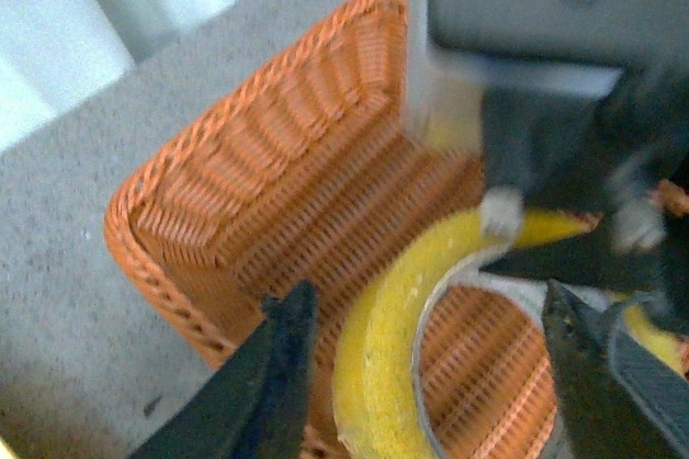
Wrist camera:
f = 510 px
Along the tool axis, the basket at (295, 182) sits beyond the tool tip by 0.205 m.
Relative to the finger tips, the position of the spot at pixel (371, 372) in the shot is lower.
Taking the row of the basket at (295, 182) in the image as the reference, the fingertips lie below it.
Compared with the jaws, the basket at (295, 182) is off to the left.
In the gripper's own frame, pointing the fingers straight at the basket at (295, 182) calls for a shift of 0.059 m to the left and 0.080 m down.
